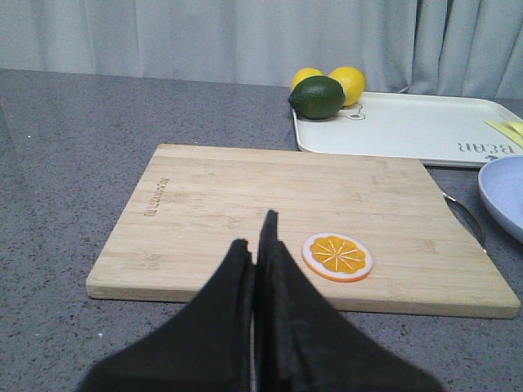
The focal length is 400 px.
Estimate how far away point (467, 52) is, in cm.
76.8
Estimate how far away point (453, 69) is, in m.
0.780
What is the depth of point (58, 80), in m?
0.742
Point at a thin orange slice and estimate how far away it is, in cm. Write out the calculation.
Pixel: (338, 257)
Opposite edges: (303, 246), (371, 268)
Size in pixels = √((371 - 303)² + (268 - 246)²) = 71 px
Real size ≈ 5.7 cm
Distance from the camera = focal length · real size / size in pixels = 400 · 5.7 / 71 = 32.1 cm
